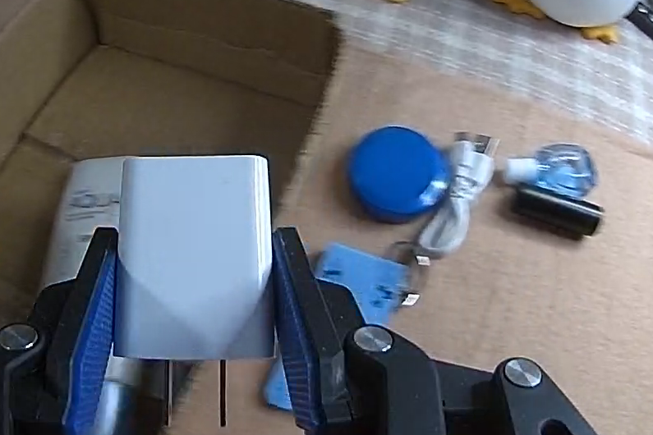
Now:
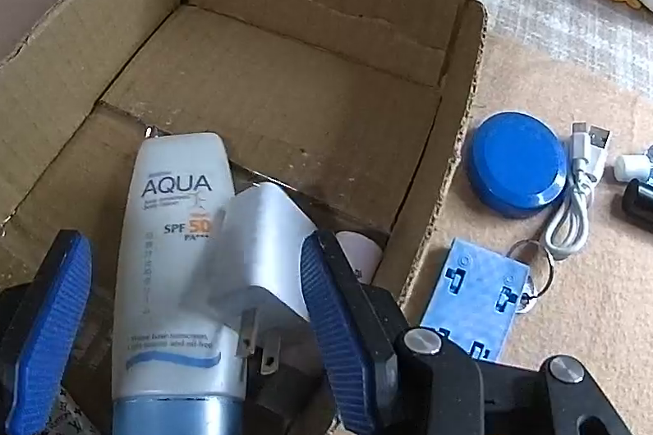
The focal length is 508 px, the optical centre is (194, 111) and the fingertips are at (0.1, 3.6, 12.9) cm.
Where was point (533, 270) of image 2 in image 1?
[412, 269]
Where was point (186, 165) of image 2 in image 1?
[104, 184]
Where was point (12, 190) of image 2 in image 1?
out of view
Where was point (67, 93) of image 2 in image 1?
out of view
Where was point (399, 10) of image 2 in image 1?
[280, 41]
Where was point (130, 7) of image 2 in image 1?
[48, 50]
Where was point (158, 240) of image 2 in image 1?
[68, 248]
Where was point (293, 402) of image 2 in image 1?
[171, 387]
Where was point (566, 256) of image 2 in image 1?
[444, 255]
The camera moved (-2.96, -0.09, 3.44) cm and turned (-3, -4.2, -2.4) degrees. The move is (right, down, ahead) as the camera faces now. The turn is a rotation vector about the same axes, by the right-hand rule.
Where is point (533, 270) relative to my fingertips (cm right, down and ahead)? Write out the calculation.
Same point in image 1: (412, 269)
Lens distortion: too large to triangulate
Depth by eye ≈ 17.3 cm
Right of the camera ≈ 14.4 cm
Down from the camera ≈ 6.8 cm
From the fingertips = (right, down, depth) - fingertips = (14.4, 6.8, 17.3) - (0.1, 3.6, 12.9) = (14.3, 3.2, 4.4) cm
Is that point where the fingertips would close? no
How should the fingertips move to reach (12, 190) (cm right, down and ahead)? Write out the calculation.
Same point in image 1: out of view, so can't triangulate
Depth by eye ≈ 22.4 cm
Right of the camera ≈ -8.4 cm
Down from the camera ≈ 3.7 cm
From the fingertips = (right, down, depth) - fingertips = (-8.4, 3.7, 22.4) - (0.1, 3.6, 12.9) = (-8.5, 0.1, 9.5) cm
Is that point where the fingertips would close? no
